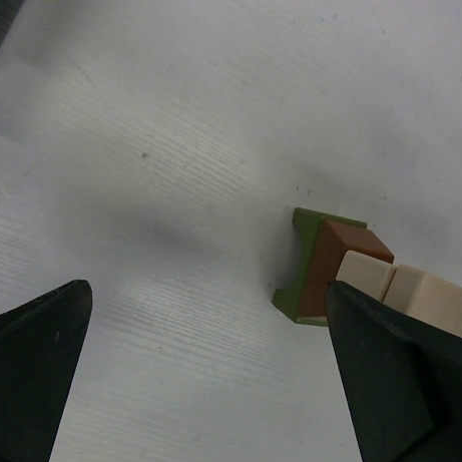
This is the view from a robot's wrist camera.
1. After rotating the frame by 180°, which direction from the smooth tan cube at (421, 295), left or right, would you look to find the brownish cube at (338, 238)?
right
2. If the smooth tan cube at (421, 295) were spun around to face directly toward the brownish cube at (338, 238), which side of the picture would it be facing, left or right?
left
